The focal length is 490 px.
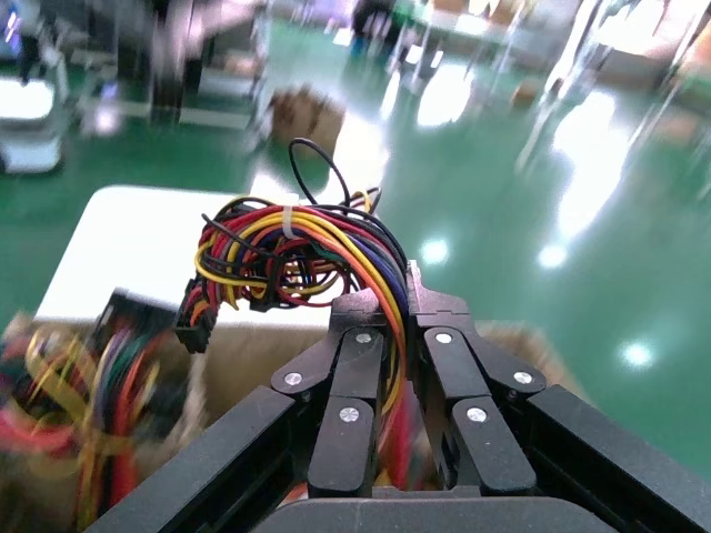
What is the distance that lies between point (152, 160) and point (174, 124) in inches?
17.24

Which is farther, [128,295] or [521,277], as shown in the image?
[521,277]

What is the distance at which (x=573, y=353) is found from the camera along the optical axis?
1819mm

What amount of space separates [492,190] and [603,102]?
313.1cm

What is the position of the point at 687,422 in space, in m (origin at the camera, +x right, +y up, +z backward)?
(1.158, -0.546, -1.655)

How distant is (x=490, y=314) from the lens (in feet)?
6.236

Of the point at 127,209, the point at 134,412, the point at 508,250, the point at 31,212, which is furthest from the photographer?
the point at 508,250

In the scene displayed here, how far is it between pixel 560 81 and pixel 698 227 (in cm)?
253.5

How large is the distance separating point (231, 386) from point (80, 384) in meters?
0.108

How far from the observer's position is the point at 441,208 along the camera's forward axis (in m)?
2.533

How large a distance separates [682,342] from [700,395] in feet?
1.049

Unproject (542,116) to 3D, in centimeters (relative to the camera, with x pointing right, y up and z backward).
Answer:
(170.7, 137.3, -439.4)

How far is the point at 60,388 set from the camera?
26.6cm

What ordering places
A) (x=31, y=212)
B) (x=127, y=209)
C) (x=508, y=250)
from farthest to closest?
(x=508, y=250), (x=31, y=212), (x=127, y=209)

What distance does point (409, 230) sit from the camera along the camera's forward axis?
2.281 metres

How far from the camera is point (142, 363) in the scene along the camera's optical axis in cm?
27.9

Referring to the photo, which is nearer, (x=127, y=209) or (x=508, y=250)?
(x=127, y=209)

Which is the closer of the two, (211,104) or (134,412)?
(134,412)

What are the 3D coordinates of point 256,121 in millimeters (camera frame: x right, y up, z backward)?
(-575, 838, -2817)

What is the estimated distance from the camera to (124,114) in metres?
2.585

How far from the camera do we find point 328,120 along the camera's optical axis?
8.458ft

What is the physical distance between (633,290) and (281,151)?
191.9 cm

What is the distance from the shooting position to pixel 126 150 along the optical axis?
2288mm
